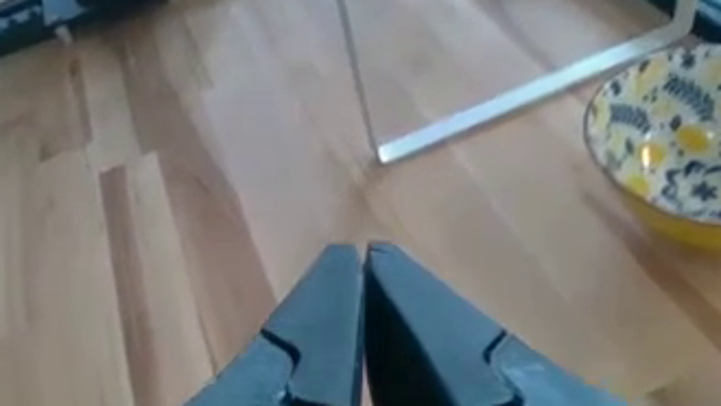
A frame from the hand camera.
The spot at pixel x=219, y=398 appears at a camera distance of 6 cm.
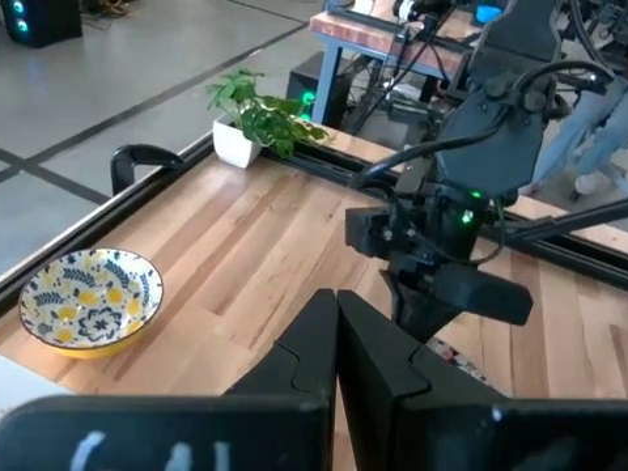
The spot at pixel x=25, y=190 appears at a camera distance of 174 cm.
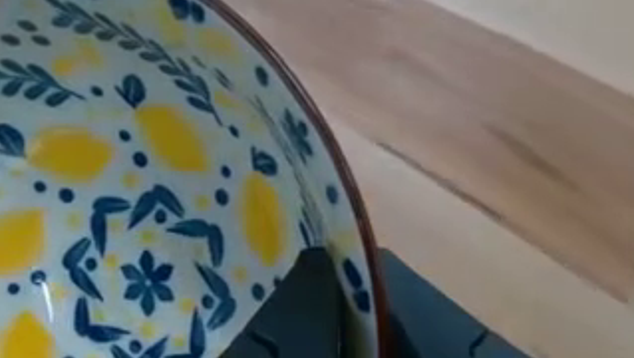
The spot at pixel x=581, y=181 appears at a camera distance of 16 cm.
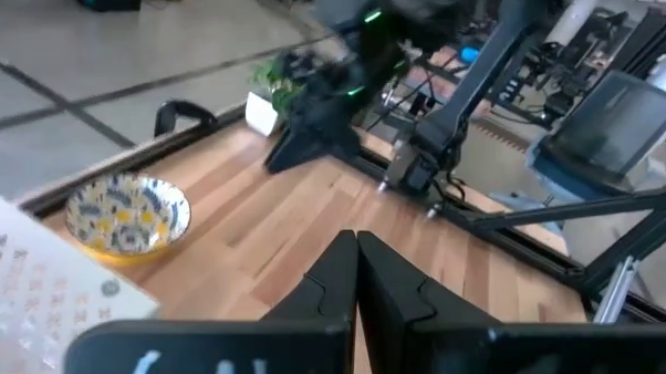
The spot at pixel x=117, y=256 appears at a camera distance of 38 cm.
